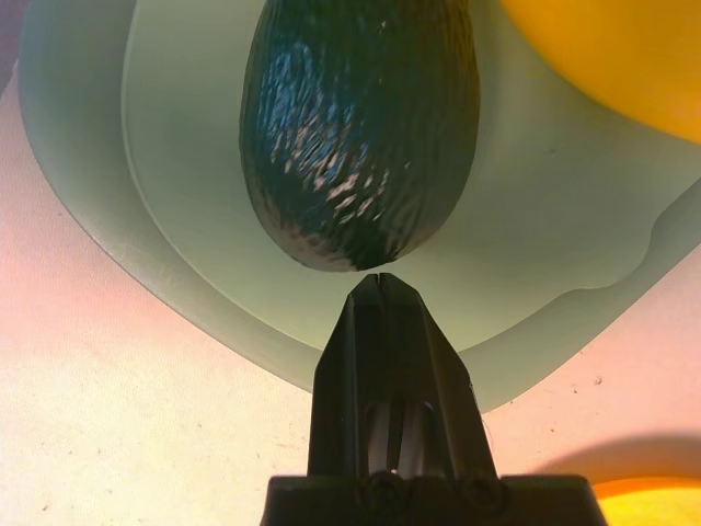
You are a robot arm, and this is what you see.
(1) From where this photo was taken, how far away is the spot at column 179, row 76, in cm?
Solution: ~13.3 cm
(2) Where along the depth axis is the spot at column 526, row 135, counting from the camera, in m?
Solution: ~0.138 m
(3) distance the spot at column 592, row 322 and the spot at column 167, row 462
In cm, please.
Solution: ~18.7 cm
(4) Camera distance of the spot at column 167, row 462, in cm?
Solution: ~19.0 cm
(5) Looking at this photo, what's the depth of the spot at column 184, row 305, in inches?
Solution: ~6.4 in
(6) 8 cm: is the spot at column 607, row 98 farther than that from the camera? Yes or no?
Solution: Yes
